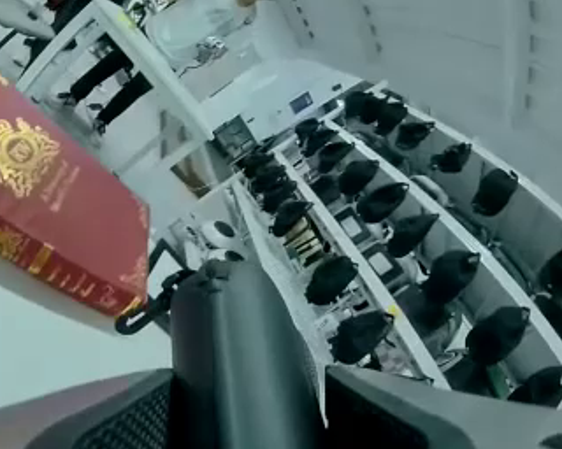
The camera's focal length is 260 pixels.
When pixel (34, 244) and pixel (315, 286) are compared by camera distance, the farther is pixel (315, 286).
Measured from the camera, pixel (234, 78) is 13.2 feet away.
Checking pixel (475, 156) against pixel (108, 325), the farther from the camera turns out to be pixel (475, 156).
Of pixel (157, 216) and pixel (309, 34), the more distant from the viewpoint is pixel (309, 34).
Measured in 3D, the distance from pixel (315, 286) to pixel (234, 78) is 13.3 feet.
A straight line from pixel (157, 216) to pixel (309, 34) would be 14.1 feet long.
